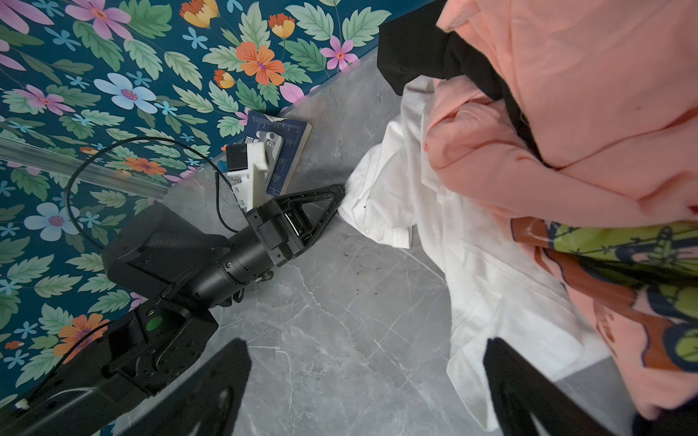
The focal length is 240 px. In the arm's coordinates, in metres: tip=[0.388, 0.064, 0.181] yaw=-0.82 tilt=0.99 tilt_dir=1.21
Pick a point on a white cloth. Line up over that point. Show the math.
White cloth: at (491, 278)
Going straight down, the gripper lands at: (459, 330)
Offset right in the image ~ 0.033 m
Offset up in the image ~ 0.034 m
Image right, in the arm's axes = (cos(yaw), sin(yaw)) = (cos(-0.82), sin(-0.82)) = (0.682, -0.731)
Image up, in the arm's axes = (-sin(yaw), cos(yaw)) = (0.731, 0.682)
Move = offset right * image right + offset up * image up = 0.033 * (0.682, -0.731) + 0.034 * (0.731, 0.682) = (0.047, -0.001) m
Goal = tip + move = (0.388, 0.064) + (0.047, -0.001) = (0.435, 0.063) m
Distance to move = sqrt(0.047**2 + (-0.001)**2) = 0.047 m
Lined up before the move (within 0.02 m)? 0.047 >= 0.02, so no
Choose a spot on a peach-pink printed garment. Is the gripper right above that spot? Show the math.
Peach-pink printed garment: at (566, 151)
Going straight down, the gripper lands at: (459, 330)
Offset right in the image ~ 0.091 m
Offset up in the image ~ 0.093 m
Image right, in the arm's axes = (cos(yaw), sin(yaw)) = (cos(-0.82), sin(-0.82)) = (0.682, -0.731)
Image up, in the arm's axes = (-sin(yaw), cos(yaw)) = (0.731, 0.682)
Move = offset right * image right + offset up * image up = 0.091 * (0.682, -0.731) + 0.093 * (0.731, 0.682) = (0.130, -0.003) m
Goal = tip + move = (0.388, 0.064) + (0.130, -0.003) = (0.518, 0.061) m
Distance to move = sqrt(0.130**2 + (-0.003)**2) = 0.130 m
Lined up (within 0.02 m)? 0.130 >= 0.02, so no
